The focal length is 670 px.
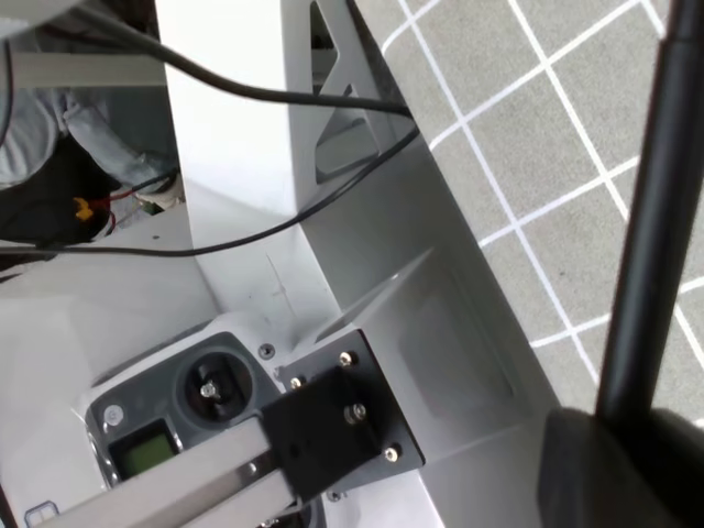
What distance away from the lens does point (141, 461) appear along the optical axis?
47.7 cm

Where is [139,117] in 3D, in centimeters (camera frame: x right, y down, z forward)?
(-34.3, -28.4, 114.6)

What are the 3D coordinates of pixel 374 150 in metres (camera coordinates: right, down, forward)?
(0.028, -0.110, 0.548)

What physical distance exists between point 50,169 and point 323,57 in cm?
87.3

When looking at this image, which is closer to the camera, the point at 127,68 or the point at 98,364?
the point at 98,364

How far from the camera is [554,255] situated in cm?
27.8

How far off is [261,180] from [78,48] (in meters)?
0.69

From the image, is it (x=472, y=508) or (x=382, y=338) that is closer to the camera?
(x=382, y=338)

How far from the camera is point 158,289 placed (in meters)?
0.59

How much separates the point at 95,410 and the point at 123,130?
0.76 meters

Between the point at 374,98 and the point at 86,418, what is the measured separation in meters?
0.31

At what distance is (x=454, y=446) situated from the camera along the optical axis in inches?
14.87

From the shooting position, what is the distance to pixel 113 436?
1.583 feet

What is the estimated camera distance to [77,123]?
3.555ft

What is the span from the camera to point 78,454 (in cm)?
53.8

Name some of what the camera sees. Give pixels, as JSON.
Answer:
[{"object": "long black rod", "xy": [653, 220]}]

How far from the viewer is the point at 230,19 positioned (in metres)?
0.40

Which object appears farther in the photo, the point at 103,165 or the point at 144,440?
the point at 103,165
